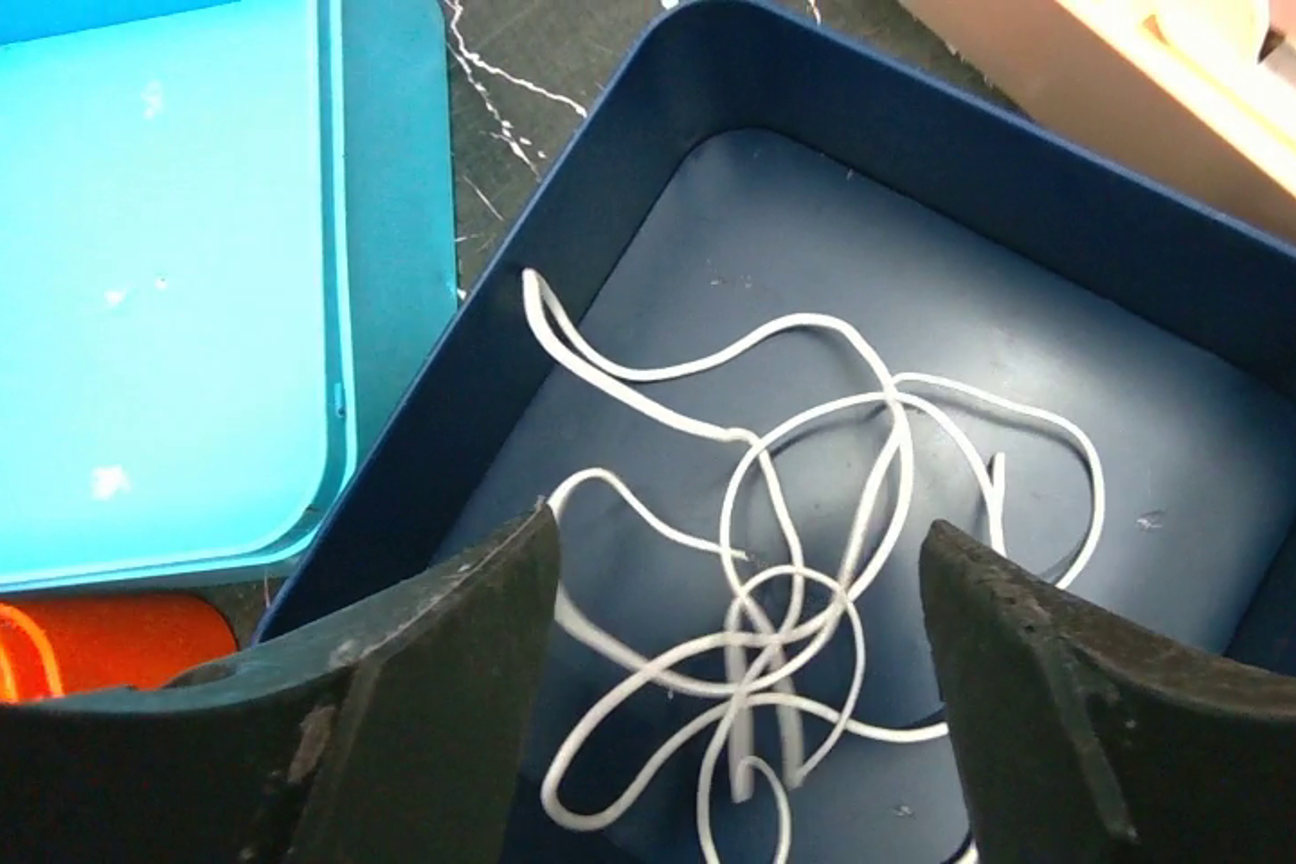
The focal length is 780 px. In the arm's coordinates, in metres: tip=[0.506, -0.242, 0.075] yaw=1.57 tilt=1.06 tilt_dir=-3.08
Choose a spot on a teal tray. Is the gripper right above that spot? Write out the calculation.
Teal tray: at (177, 270)
Where the gripper would land: (756, 545)
Error right in the image ≈ -0.178 m
Error up in the image ≈ 0.082 m
Image right, in the arm's axes = (cos(yaw), sin(yaw)) = (cos(1.57), sin(1.57)) = (0.001, 1.000)
Image up, in the arm's axes = (-sin(yaw), cos(yaw)) = (-1.000, 0.001)
Move = error right × image right + error up × image up = -0.178 × (0.001, 1.000) + 0.082 × (-1.000, 0.001) = (-0.082, -0.178) m
Goal = tip + move = (0.506, -0.242) + (-0.082, -0.178) = (0.424, -0.420) m
Length of the move = √((-0.082)² + (-0.178)²) = 0.196 m
Lined up (within 0.02 m)? 0.196 ≥ 0.02, so no
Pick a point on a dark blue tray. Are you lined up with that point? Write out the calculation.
Dark blue tray: at (1149, 270)
Where the gripper would land: (756, 545)
Error right in the image ≈ 0.091 m
Error up in the image ≈ 0.060 m
Image right, in the arm's axes = (cos(yaw), sin(yaw)) = (cos(1.57), sin(1.57)) = (0.001, 1.000)
Image up, in the arm's axes = (-sin(yaw), cos(yaw)) = (-1.000, 0.001)
Move = error right × image right + error up × image up = 0.091 × (0.001, 1.000) + 0.060 × (-1.000, 0.001) = (-0.060, 0.091) m
Goal = tip + move = (0.506, -0.242) + (-0.060, 0.091) = (0.446, -0.151) m
Length of the move = √((-0.060)² + 0.091²) = 0.109 m
Lined up (within 0.02 m)? 0.109 ≥ 0.02, so no
